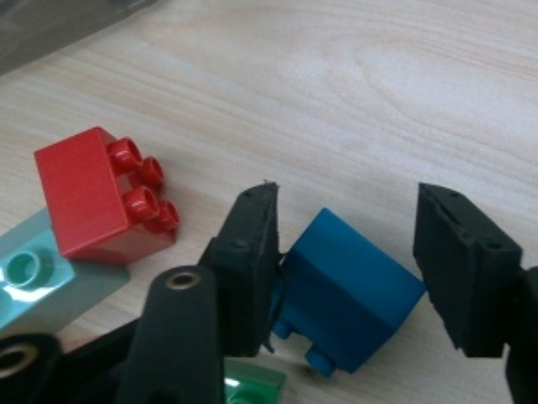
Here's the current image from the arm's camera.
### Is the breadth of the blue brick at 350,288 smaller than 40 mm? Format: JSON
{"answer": true}

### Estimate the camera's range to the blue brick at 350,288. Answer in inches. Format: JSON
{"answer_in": 3.5}

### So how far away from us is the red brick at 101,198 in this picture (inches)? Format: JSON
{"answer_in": 4.0}

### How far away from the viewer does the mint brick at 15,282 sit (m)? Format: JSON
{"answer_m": 0.095}

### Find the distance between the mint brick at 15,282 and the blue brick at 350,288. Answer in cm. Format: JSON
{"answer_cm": 8.2}

